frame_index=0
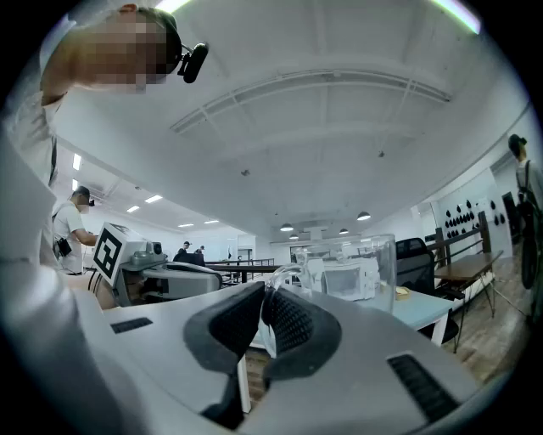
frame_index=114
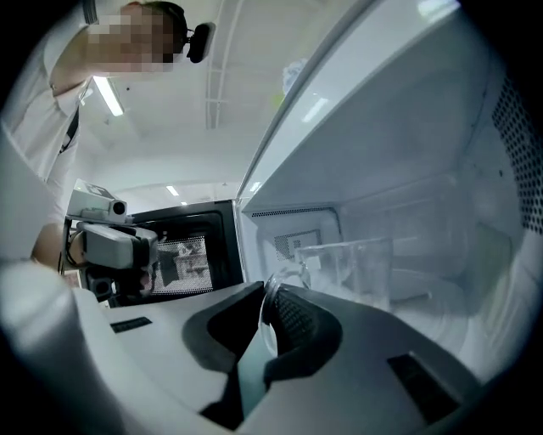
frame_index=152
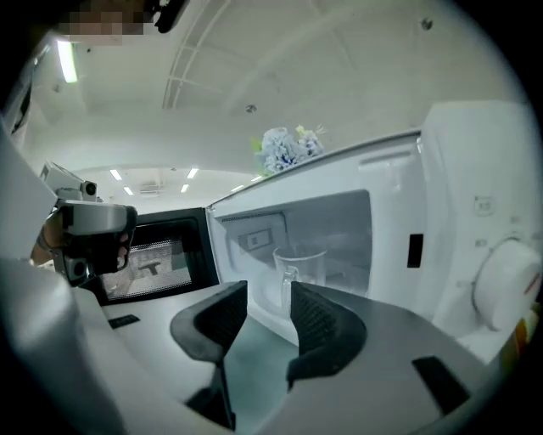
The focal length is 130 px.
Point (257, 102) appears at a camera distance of 2.19 metres.
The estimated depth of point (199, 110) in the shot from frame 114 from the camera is 1.74 metres.
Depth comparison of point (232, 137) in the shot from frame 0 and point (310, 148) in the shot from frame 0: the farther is point (310, 148) in the shot from frame 0.
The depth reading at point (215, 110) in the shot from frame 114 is 1.86 metres.
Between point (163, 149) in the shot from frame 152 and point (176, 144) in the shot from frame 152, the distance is 0.28 metres.
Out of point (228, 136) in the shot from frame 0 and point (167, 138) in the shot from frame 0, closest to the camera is point (167, 138) in the shot from frame 0.
